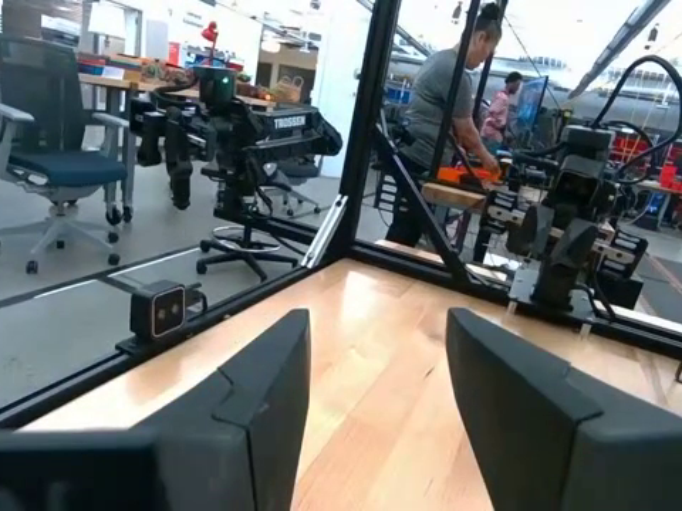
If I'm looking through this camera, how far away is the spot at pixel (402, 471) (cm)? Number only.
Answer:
34.7
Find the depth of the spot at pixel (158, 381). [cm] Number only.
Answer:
39.5
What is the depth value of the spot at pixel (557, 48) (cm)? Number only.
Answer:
474.6
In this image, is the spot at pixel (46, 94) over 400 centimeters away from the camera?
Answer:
no
